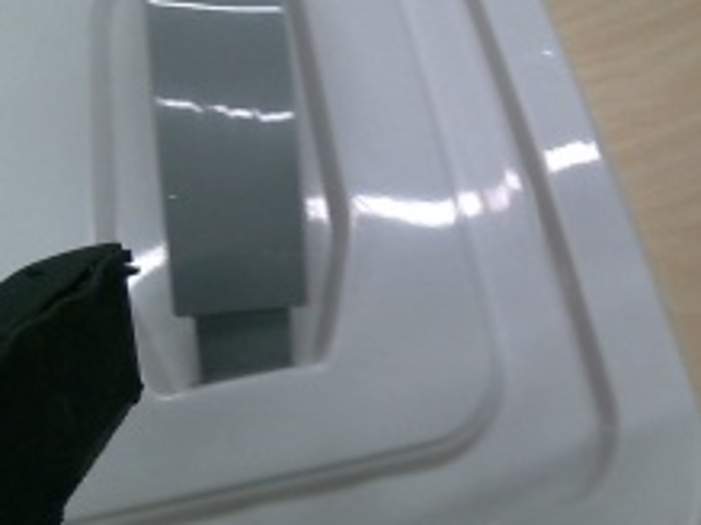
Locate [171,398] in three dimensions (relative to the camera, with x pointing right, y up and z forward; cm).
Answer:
(-3.6, -2.7, 14.5)

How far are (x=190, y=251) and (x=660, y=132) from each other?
0.12m

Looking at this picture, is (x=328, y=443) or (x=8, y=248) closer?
(x=328, y=443)

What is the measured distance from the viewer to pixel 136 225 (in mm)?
159

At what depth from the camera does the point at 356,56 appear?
172 mm

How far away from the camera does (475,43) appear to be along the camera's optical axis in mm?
174

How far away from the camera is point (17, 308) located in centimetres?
7.2

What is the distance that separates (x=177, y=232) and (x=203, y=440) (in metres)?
0.04

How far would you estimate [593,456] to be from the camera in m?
0.13

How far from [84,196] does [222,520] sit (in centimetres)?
7.8

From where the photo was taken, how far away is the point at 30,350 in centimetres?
7.0

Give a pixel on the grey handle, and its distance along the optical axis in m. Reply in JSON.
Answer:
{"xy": [225, 152], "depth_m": 0.124}

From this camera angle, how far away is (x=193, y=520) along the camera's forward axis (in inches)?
5.39

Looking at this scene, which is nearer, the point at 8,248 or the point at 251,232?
the point at 251,232

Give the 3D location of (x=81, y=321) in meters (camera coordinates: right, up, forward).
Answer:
(-0.029, -0.006, 0.077)

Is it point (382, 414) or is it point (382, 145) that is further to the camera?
point (382, 145)

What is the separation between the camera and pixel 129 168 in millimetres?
165

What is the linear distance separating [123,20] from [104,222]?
0.193 feet

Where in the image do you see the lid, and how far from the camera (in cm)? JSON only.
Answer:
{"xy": [500, 91], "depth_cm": 16.6}
